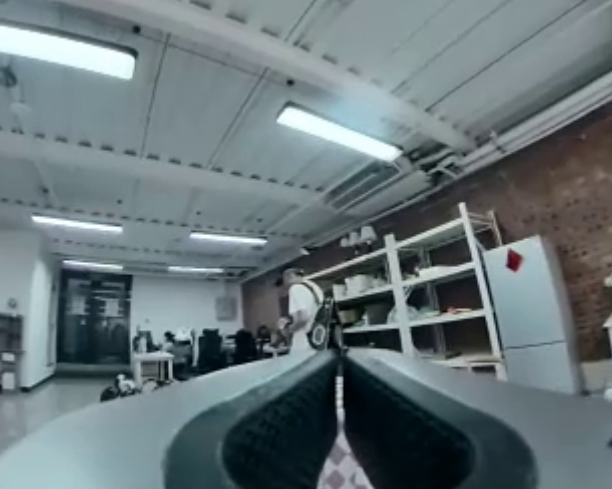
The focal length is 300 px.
> Tell me if point (466, 363) is beyond 2m from the camera.
1) No
2) Yes
2
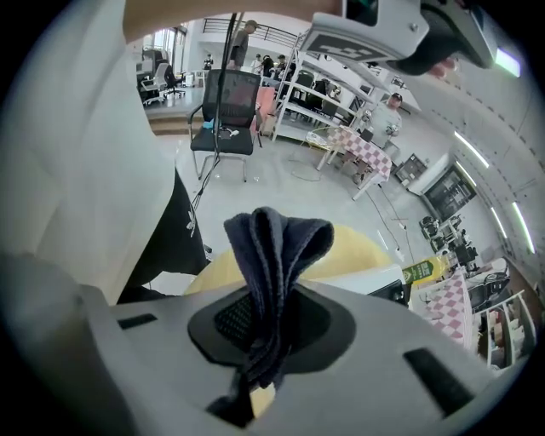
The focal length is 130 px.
> Tell me if point (280, 137) is beyond 5.1m from the camera.
1) Yes
2) No
2
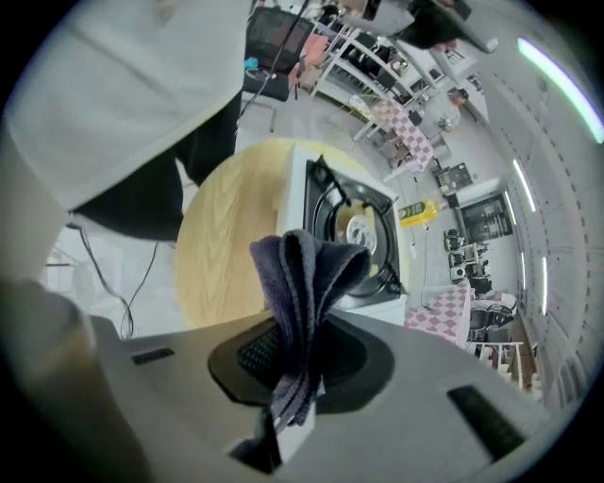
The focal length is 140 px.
> Tell me if point (381, 282) is beyond 0.1m from the camera.
1) Yes
2) No
1
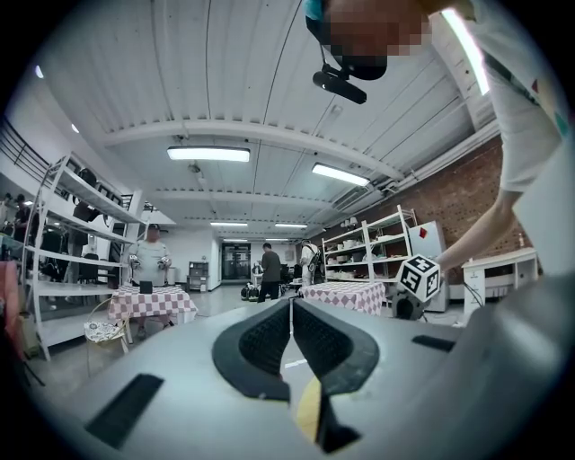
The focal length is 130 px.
> Tell me if point (265, 107) is beyond 0.6m from the camera.
1) Yes
2) No
1
